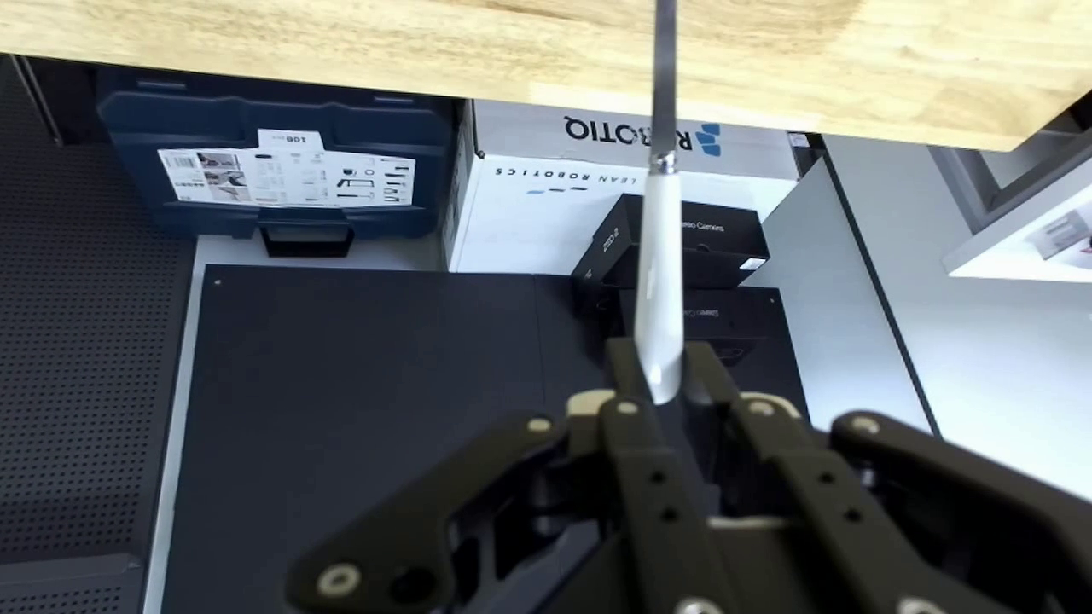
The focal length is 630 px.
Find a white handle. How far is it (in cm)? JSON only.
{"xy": [658, 331], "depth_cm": 16.0}
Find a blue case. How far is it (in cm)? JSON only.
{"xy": [165, 109], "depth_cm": 66.5}
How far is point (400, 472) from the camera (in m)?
0.782
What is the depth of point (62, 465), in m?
0.733
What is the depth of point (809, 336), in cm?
110.4
